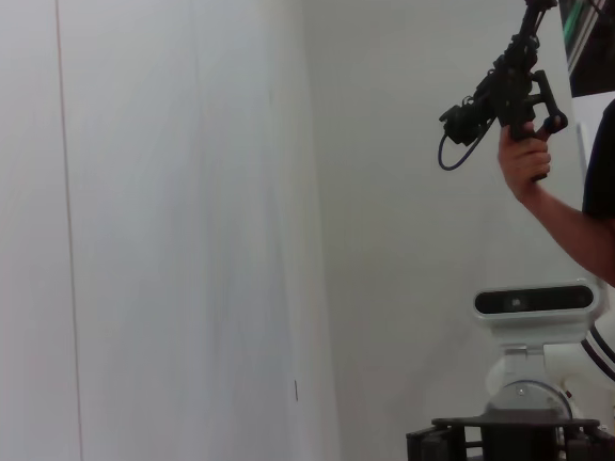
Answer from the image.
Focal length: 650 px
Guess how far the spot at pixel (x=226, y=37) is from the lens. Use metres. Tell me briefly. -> I'd estimate 1.153 metres.
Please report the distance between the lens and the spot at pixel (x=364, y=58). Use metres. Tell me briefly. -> The spot at pixel (x=364, y=58) sits about 1.679 metres away.
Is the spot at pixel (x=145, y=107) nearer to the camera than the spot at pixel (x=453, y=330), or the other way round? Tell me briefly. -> It's the spot at pixel (x=145, y=107).
